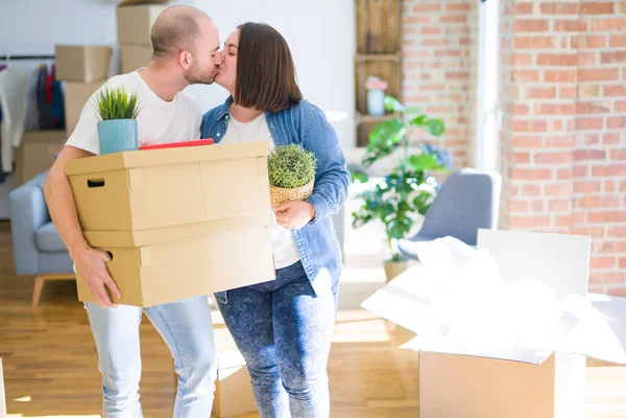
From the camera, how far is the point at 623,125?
3.84 metres

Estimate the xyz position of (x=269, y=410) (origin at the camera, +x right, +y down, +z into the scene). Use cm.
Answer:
(-12, 55, 213)

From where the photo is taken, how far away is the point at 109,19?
7.37 metres

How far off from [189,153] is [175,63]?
420 millimetres

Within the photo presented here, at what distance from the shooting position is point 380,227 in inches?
250

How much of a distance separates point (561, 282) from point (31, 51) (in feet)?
21.6

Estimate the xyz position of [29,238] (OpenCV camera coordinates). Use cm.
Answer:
(-172, 18, 470)

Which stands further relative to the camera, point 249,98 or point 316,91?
point 316,91

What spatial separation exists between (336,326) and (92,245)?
2.60 metres

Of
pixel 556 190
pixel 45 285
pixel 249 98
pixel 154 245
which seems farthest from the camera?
pixel 45 285

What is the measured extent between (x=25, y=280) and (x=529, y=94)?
3627 mm

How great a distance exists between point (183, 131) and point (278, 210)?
1.25 ft

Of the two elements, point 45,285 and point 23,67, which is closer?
point 45,285

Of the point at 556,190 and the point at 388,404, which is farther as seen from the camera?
the point at 556,190

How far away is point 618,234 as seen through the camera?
3.94 meters

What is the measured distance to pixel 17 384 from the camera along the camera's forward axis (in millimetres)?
3492

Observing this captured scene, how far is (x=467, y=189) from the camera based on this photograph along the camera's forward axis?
13.5ft

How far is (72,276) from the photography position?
4.78m

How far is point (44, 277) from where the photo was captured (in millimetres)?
4785

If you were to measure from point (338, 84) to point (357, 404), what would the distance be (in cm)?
369

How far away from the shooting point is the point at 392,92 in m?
6.45

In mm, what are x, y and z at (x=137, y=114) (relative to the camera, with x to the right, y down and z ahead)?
(-400, -215, 1760)

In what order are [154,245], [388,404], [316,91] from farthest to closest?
[316,91]
[388,404]
[154,245]
